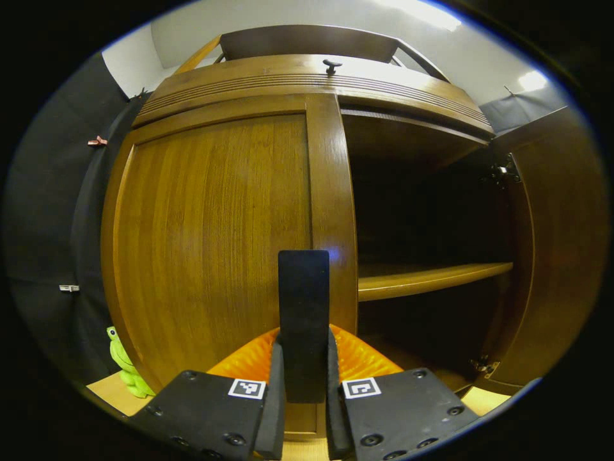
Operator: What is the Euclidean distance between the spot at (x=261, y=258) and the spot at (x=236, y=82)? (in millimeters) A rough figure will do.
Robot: 246 mm
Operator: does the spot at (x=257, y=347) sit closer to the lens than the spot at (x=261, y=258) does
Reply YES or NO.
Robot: YES
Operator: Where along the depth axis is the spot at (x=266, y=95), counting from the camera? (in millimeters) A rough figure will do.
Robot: 177 mm
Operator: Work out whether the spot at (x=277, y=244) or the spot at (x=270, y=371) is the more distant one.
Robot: the spot at (x=277, y=244)
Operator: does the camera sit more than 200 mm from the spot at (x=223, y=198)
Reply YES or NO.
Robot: NO
